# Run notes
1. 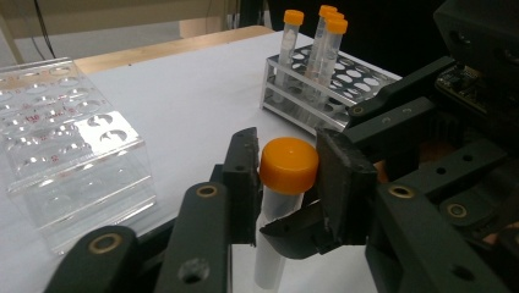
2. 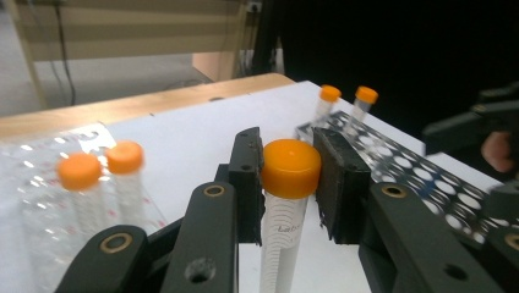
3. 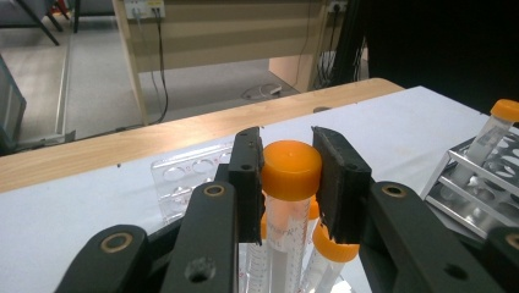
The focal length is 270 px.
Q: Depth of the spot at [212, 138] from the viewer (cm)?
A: Close to 40.6 cm.
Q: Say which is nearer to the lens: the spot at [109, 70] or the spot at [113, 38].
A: It's the spot at [109, 70].
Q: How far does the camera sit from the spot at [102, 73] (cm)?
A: Maybe 221.9 cm.
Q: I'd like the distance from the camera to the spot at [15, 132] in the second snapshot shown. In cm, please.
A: Depth: 35.5 cm.
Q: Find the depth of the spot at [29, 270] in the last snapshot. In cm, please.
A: Estimated at 21.1 cm.
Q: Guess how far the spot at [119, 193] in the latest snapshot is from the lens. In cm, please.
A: I'd say 28.1 cm.
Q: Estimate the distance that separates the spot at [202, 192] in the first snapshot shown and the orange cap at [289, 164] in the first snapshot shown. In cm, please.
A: My estimate is 3.2 cm.
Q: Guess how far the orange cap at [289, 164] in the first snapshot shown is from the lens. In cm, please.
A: Around 8.9 cm.
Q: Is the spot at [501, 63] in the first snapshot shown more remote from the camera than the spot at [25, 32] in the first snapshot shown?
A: No.
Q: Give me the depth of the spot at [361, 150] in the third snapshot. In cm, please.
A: It's about 37.0 cm away.
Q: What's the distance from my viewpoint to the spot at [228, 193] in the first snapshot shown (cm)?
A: Roughly 6.9 cm from the viewpoint.
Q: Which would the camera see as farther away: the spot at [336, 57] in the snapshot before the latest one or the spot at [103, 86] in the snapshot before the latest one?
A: The spot at [103, 86] in the snapshot before the latest one is deeper.
